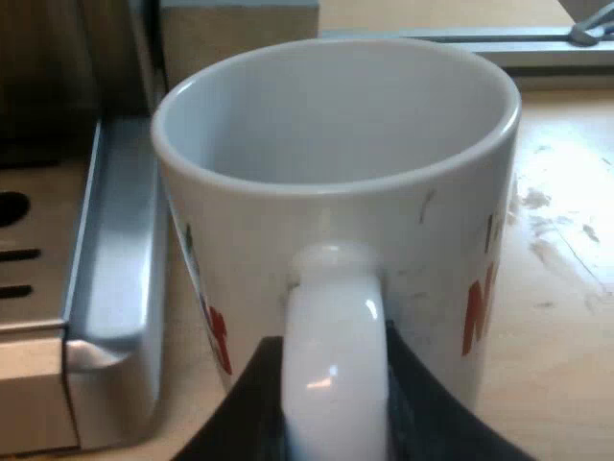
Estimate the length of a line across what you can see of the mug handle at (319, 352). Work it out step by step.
True size ≈ 1.6 cm
Endpoints: (283, 352), (386, 352)
Apparent size = 386 − 283 = 103 px
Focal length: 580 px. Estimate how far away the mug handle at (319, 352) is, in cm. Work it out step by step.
Distance = focal length × true size / apparent size = 580 × 1.6 / 103 = 9.0 cm
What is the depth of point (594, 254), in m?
0.297
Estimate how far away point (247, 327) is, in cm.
12.8
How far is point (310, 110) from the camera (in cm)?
16.4
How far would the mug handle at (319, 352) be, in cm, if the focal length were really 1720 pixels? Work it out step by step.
Distance = focal length × true size / apparent size = 1720 × 1.6 / 103 = 26.7 cm
